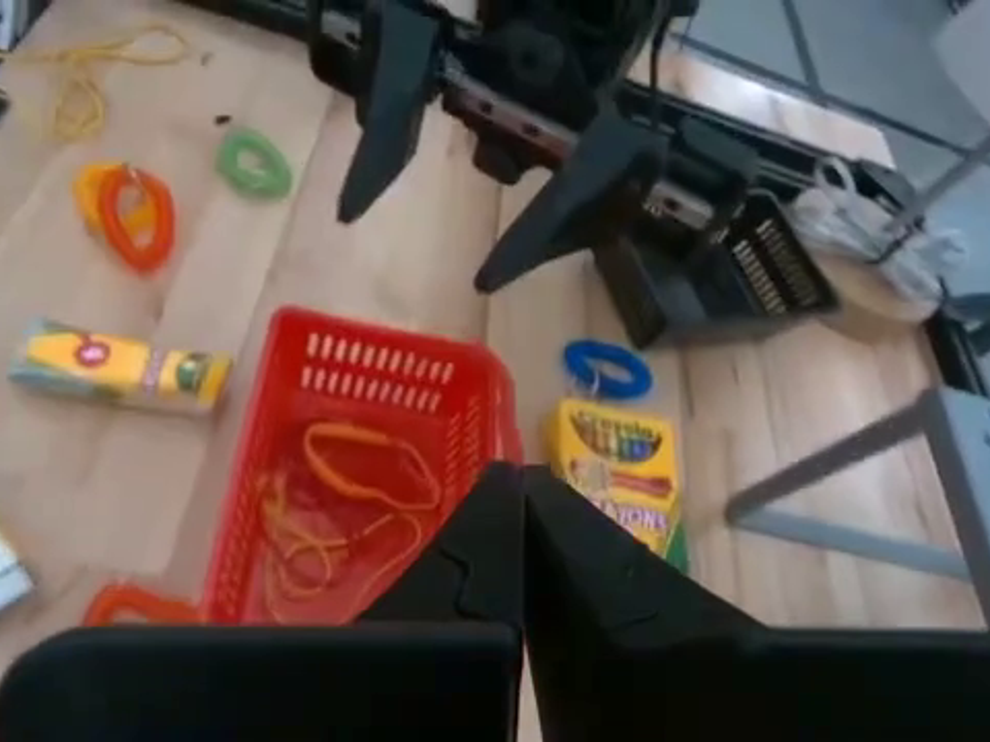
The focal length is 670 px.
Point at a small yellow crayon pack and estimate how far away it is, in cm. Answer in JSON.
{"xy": [77, 361], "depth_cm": 31.3}
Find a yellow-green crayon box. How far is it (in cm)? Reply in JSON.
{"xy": [613, 444], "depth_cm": 37.9}
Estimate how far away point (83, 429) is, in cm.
32.3
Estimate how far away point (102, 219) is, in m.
0.366
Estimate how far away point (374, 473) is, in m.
0.351
